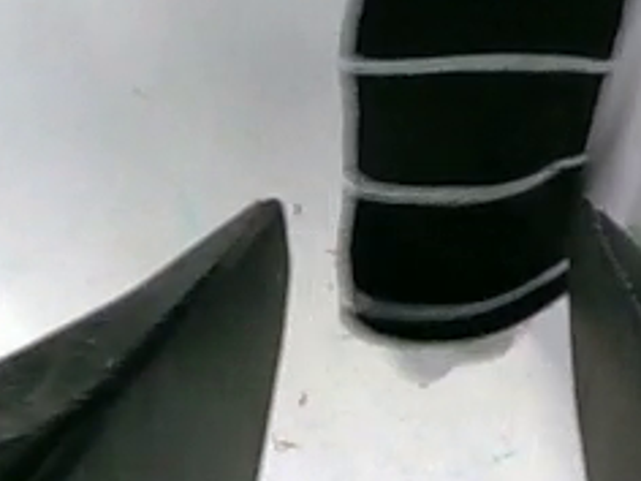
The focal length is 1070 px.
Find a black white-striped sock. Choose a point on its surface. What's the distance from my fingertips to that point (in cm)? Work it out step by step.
Where the fingertips would meet: at (424, 233), depth ≈ 14.9 cm
Black white-striped sock: at (490, 4), depth ≈ 15.4 cm
Forward = object depth - fingertip depth = 15.4 - 14.9 = 0.5 cm
Right of the fingertips ≈ 0.9 cm
Down from the fingertips ≈ -3.2 cm
Straight-line distance = sqrt(forward^2 + right^2 + down^2) = sqrt(0.5^2 + 0.9^2 + (-3.2)^2) = 3.4 cm
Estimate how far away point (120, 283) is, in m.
0.276
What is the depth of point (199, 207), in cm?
24.8
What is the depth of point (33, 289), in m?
0.304
